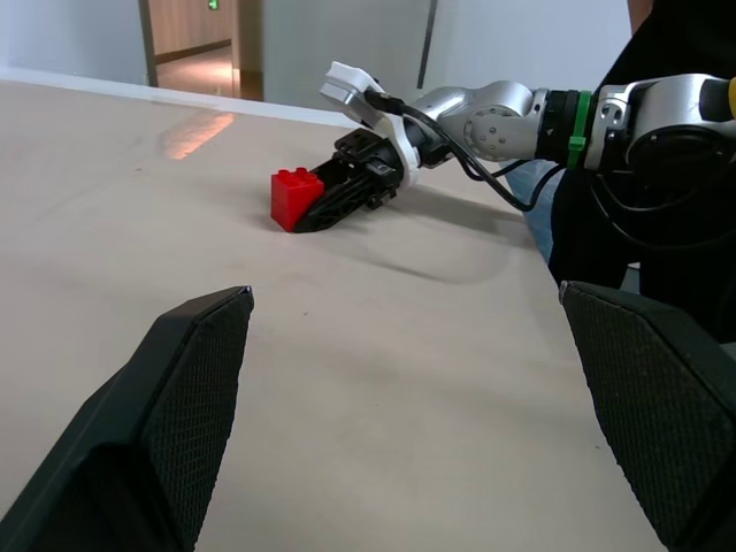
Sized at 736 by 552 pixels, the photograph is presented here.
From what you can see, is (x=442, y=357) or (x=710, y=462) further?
(x=442, y=357)

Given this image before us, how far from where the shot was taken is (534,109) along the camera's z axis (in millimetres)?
366

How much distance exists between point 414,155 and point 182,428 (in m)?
0.336

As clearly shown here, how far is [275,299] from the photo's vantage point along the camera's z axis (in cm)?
28.1

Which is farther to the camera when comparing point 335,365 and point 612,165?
point 612,165

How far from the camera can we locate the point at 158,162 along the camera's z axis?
1.486ft

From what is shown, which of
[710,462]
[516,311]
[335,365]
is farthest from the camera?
[516,311]

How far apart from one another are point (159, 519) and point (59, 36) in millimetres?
1056

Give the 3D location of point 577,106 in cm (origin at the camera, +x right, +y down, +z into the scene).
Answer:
(16.6, -13.6, 35.8)

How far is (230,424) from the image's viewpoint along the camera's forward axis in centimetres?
8.5

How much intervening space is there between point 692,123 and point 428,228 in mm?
201

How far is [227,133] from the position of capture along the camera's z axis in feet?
1.833

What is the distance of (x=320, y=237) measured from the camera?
0.355 m

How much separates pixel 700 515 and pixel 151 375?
7.9 cm

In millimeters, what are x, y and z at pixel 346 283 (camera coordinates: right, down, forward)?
(-15, 4, 305)

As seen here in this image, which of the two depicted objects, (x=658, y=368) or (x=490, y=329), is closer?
(x=658, y=368)

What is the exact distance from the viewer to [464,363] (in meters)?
0.249

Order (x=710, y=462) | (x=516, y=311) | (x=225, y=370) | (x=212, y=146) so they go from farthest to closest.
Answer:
(x=212, y=146), (x=516, y=311), (x=225, y=370), (x=710, y=462)

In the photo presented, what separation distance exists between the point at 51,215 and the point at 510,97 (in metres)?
0.372

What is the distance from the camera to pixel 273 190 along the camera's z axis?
0.357 m

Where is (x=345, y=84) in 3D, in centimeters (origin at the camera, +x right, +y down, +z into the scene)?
(-1.8, -14.7, 34.6)

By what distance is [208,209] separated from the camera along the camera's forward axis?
1.228ft

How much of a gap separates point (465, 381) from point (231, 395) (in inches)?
6.83
